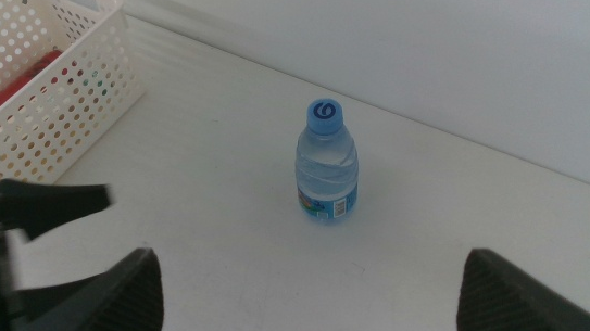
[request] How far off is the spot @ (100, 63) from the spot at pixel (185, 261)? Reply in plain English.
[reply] 25.6 centimeters or so.
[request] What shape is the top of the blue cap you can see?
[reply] Round
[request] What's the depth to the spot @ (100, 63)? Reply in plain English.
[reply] That's 58.2 centimeters.
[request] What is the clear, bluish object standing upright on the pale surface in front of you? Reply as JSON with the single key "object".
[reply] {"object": "water bottle"}
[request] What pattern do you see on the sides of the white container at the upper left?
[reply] Rows of small holes
